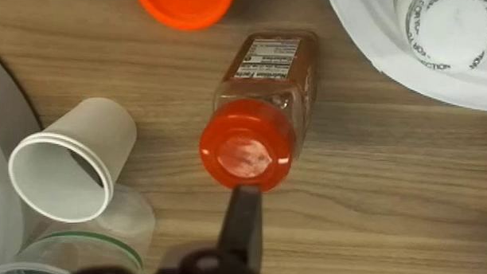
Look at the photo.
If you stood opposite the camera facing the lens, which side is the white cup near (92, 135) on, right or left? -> Right
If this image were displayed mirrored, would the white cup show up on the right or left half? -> Right
